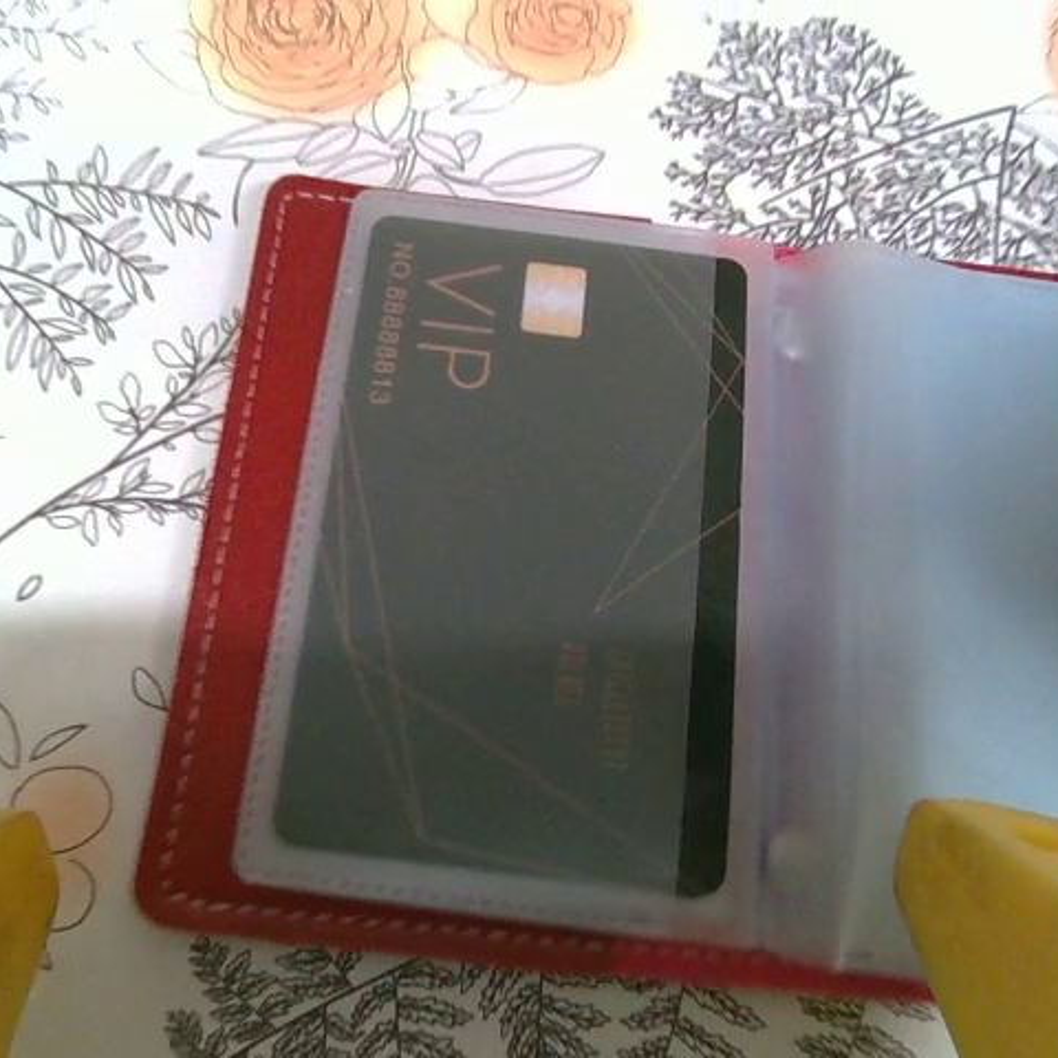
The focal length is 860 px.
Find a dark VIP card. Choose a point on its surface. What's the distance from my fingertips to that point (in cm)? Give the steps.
Where the fingertips would meet: pixel (475, 844), depth ≈ 9.4 cm
Dark VIP card: pixel (519, 662), depth ≈ 10.6 cm
Ahead = object depth - fingertip depth = 10.6 - 9.4 = 1.2 cm
Right of the fingertips ≈ 0.6 cm
Down from the fingertips ≈ -1.8 cm
Straight-line distance = sqrt(ahead^2 + right^2 + down^2) = sqrt(1.2^2 + 0.6^2 + (-1.8)^2) = 2.2 cm
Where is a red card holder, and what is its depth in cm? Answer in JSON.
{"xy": [190, 887], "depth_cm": 10.5}
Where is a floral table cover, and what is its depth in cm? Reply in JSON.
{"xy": [3, 192], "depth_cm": 13.3}
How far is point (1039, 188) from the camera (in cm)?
14.0
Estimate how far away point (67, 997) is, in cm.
10.4
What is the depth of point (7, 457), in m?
0.122
